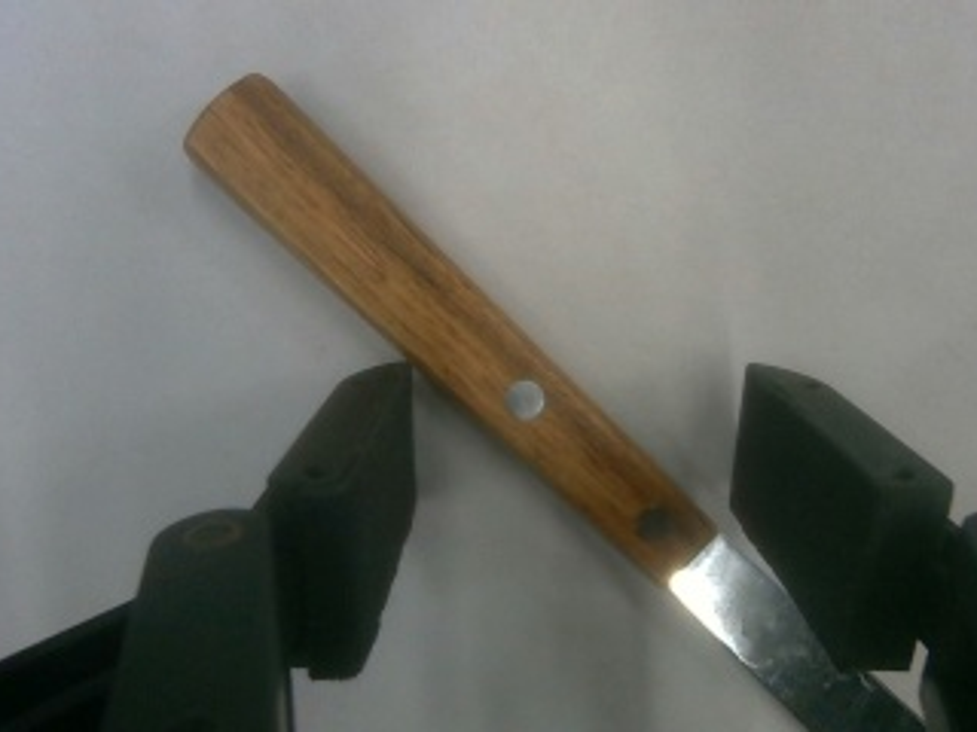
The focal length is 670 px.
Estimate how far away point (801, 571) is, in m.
0.08
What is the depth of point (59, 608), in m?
0.11
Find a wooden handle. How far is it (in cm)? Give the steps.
Pixel: (251, 144)
Edges: (213, 100), (680, 566)
Apparent size = √((680 - 213)² + (566 - 100)²) = 660 px
Physical size ≈ 9.7 cm
Distance = focal length · physical size / apparent size = 670 · 9.7 / 660 = 9.8 cm
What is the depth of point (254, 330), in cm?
10.6
